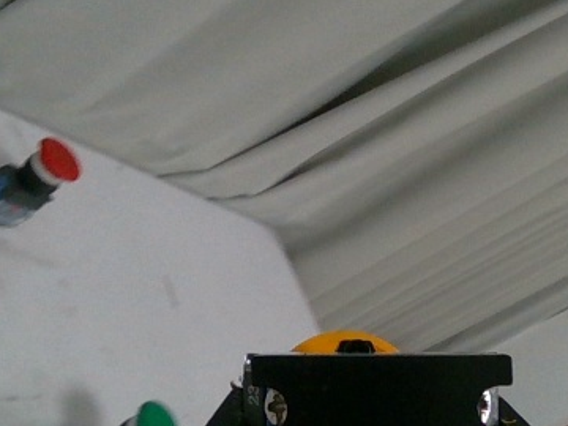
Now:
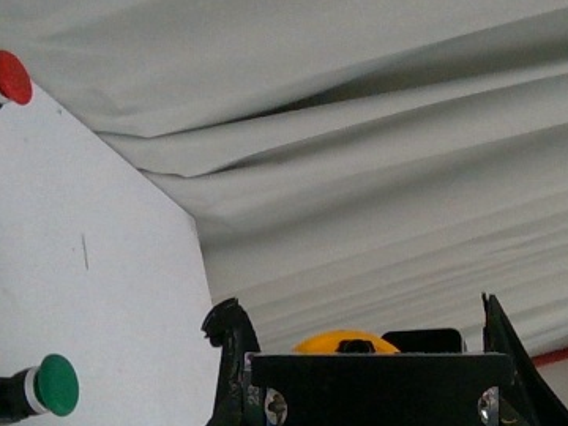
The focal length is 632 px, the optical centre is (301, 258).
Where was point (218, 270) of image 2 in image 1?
[309, 273]
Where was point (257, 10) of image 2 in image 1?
[269, 27]
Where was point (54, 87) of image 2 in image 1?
[110, 148]
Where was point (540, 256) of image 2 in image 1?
out of view
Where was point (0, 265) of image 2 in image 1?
[93, 326]
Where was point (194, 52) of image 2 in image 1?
[223, 82]
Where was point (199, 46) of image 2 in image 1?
[226, 75]
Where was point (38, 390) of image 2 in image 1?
out of view
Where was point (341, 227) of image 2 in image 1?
[418, 204]
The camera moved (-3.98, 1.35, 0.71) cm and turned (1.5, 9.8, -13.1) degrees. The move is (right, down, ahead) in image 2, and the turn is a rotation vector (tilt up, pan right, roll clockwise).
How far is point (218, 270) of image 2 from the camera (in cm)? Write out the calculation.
In image 1: (309, 273)
Lens distortion: small
Corrected for the turn = (309, 273) rotated by (-1.5, -9.8, 13.1) degrees = (195, 279)
Shift in x = 195 - 218 = -23 px
Pixels from centre = 195 - 301 = -106 px
Depth = (focal length * move right - pixels from centre * move ahead) / shift = (632 * (-3.98) - (-106) * 0.71) / (-23) = (-2515.36 - (-75.26)) / (-23) = -2440.1 / (-23) = 106.1 cm
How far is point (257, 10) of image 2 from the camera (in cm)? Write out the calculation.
In image 1: (269, 27)
Lens distortion: small
Corrected for the turn = (269, 27) rotated by (-1.5, -9.8, 13.1) degrees = (213, 28)
Shift in x = 213 - 257 = -44 px
Pixels from centre = 213 - 301 = -88 px
Depth = (focal length * move right - pixels from centre * move ahead) / shift = (632 * (-3.98) - (-88) * 0.71) / (-44) = (-2515.36 - (-62.48)) / (-44) = -2452.88 / (-44) = 55.7 cm
